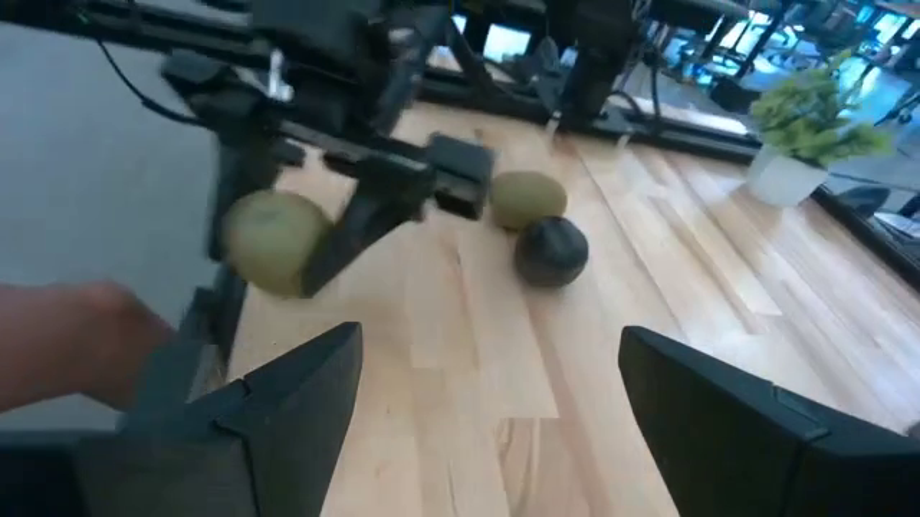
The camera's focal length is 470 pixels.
Along the direction of approach, how far does the small fruit at pixel (276, 223) lie ahead of the tips, in cm? Digits only. 11.3
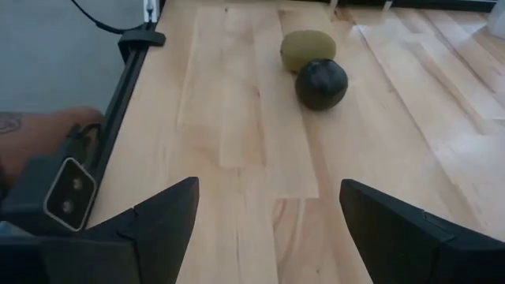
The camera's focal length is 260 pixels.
Along the direction of approach, how far does the small fruit at pixel (308, 44) lie ahead of the tips, in cm? Digits only. 24.1
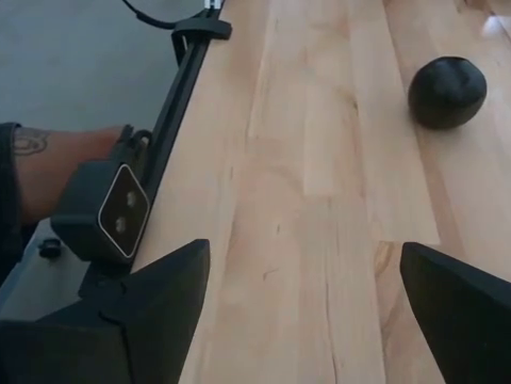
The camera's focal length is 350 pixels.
Along the direction of approach, how far does the blackish fruit at pixel (448, 86) lie ahead of the tips, in cm? Digits only. 17.9
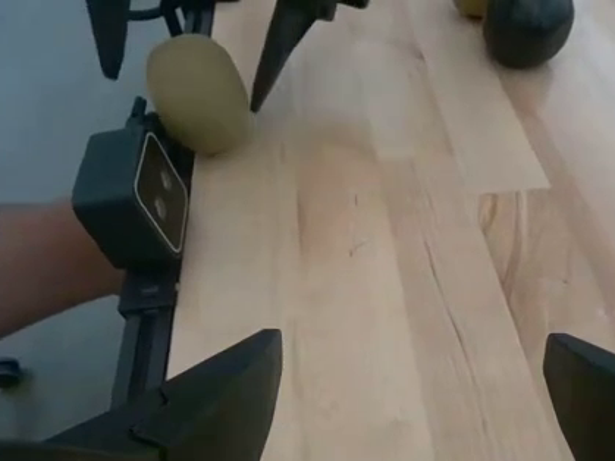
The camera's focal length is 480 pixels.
Along the direction of approach, how far does the small fruit at pixel (526, 27) lie ahead of the tips, in cm? Digits only. 23.8
